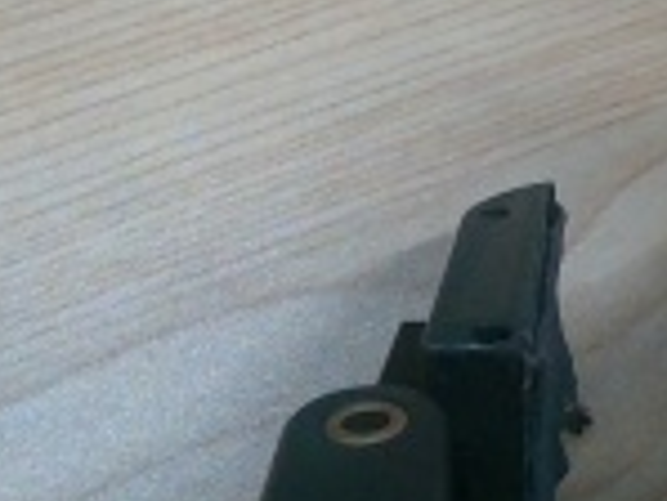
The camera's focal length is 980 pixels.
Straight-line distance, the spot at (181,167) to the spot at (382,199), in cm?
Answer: 2.4
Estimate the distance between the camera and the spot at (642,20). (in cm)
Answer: 12.7
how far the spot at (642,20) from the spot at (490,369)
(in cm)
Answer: 7.5
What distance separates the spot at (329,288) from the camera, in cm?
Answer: 11.6
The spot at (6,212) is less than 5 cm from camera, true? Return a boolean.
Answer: False
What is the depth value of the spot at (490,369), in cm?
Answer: 7.2
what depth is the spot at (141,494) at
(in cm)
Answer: 10.8
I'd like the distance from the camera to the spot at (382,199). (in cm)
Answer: 12.0
